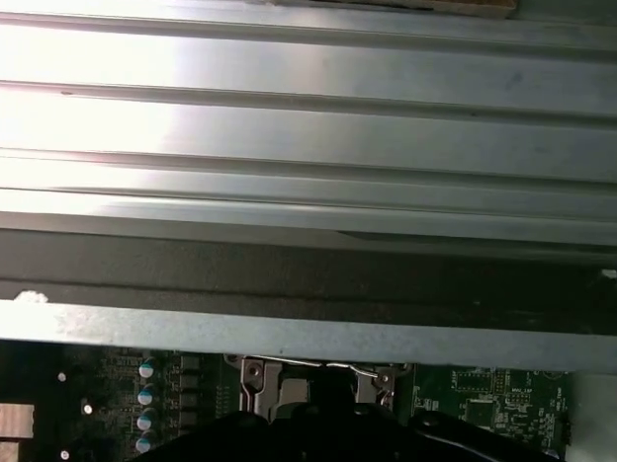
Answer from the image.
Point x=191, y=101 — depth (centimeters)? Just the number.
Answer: 23.8
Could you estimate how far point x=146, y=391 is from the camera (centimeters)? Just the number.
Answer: 20.8
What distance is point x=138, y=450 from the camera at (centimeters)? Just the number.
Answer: 21.7
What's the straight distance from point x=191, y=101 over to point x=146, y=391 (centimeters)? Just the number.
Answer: 16.9
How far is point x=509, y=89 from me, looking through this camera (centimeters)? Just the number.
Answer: 23.9
